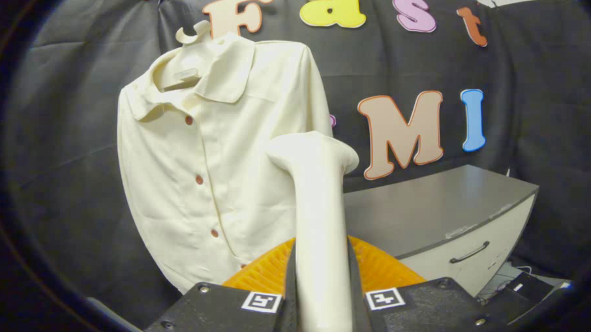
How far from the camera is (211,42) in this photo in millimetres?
295

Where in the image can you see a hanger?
[196,40]

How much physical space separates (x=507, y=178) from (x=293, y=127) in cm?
65.2

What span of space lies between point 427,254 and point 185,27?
1.02 metres

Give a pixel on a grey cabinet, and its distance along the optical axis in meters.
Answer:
(458, 218), 0.327 meters

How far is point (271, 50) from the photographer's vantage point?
0.29 meters

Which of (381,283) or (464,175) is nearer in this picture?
(381,283)

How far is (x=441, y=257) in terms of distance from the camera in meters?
0.29

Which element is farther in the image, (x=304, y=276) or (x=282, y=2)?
(x=282, y=2)

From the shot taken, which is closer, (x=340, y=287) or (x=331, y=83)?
(x=340, y=287)

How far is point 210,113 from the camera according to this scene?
286 mm

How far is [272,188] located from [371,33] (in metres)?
0.67

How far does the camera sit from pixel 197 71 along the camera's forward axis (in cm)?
28.3

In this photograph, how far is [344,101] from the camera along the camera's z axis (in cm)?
62.2

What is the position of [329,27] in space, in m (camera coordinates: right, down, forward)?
(0.095, -0.521, 0.554)

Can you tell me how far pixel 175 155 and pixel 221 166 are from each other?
0.08m

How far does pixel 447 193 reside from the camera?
0.44 meters

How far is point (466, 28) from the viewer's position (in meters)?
0.52

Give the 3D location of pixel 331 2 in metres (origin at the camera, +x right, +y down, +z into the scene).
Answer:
(0.099, -0.649, 0.523)

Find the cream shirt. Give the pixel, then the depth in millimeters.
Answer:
[210, 160], 300 millimeters

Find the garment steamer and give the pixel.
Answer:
[319, 231]
